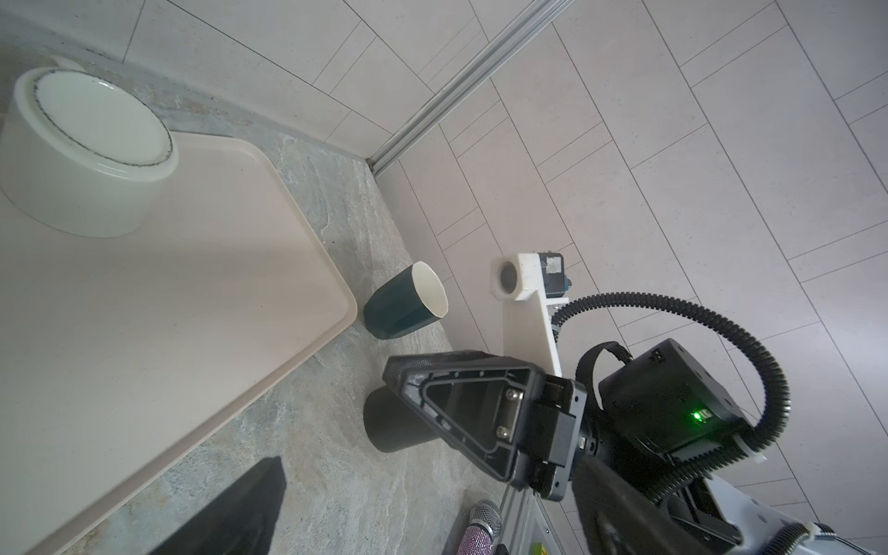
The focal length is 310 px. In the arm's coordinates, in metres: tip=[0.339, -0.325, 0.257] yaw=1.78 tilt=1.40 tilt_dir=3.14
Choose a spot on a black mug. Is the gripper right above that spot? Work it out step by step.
Black mug: pixel (408, 303)
Where the gripper would land: below the image
Offset right in the image ≈ 0.128 m
Offset up in the image ≈ 0.259 m
Image right, in the arm's axes = (cos(yaw), sin(yaw)) = (cos(1.78), sin(1.78)) = (-0.208, 0.978)
Image up, in the arm's axes = (-sin(yaw), cos(yaw)) = (-0.978, -0.208)
Move = offset right × image right + offset up × image up = 0.128 × (-0.208, 0.978) + 0.259 × (-0.978, -0.208) = (-0.280, 0.071) m
Goal = tip + move = (0.339, -0.325) + (-0.280, 0.071) = (0.059, -0.254) m
Length of the move = √((-0.280)² + 0.071²) = 0.289 m
Lined up (within 0.02 m)? 0.289 ≥ 0.02, so no
